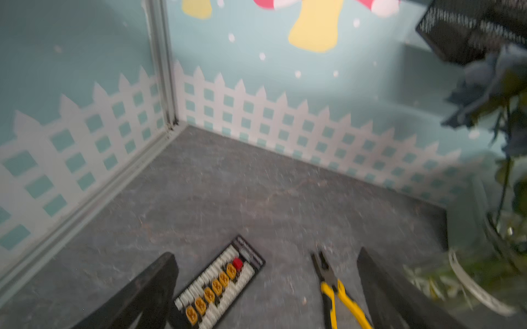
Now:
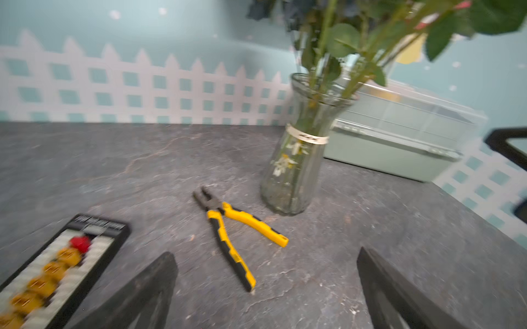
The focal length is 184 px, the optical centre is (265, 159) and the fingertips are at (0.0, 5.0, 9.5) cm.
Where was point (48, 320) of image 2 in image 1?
[216, 318]
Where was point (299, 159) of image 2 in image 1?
[453, 302]
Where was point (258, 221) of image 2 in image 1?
[369, 325]
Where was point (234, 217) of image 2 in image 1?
[346, 304]
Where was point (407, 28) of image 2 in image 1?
out of view
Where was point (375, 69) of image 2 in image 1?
out of view
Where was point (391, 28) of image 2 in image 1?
out of view
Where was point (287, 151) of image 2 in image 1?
[438, 281]
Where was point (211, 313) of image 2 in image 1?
out of view
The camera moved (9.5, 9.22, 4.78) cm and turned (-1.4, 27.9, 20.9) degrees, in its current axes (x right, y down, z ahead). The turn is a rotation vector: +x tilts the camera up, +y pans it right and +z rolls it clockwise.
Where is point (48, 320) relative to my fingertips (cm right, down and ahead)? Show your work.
Match in image 1: (216, 318)
Lens distortion: small
Corrected for the turn = (216, 318) rotated by (1.4, -27.9, -20.9) degrees = (182, 366)
Disparity in x = 182 - 48 = 134 px
Pixels from centre = 182 - 265 = -83 px
Depth = (focal length × move right - pixels from centre × move ahead) / disparity = (184 × 9.5 - (-83) × 4.78) / 134 = (1748 - (-396.74)) / 134 = 2144.74 / 134 = 16.0 cm
Right of the camera ≈ -18.9 cm
Down from the camera ≈ 13.1 cm
From the fingertips = (right, down, depth) - fingertips = (-18.9, 13.1, 16.0) - (0.0, 5.0, 9.5) = (-18.9, 8.1, 6.5) cm
Between the fingers? no
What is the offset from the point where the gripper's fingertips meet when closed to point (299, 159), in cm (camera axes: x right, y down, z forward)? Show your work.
Match in image 1: (453, 302)
Lens distortion: small, but non-square pixels can throw off triangulation
Estimated depth ≈ 27.7 cm
Right of the camera = (x - centre x) × depth / focal length = (299 - 265) × 27.7 / 184 = 5.1 cm
Down from the camera = (y - centre y) × depth / focal length = (159 - 159) × 27.7 / 184 = 0.0 cm
From the fingertips = (right, down, depth) - fingertips = (5.1, 0.0, 27.7) - (0.0, 5.0, 9.5) = (5.1, -5.0, 18.2) cm
Between the fingers? no
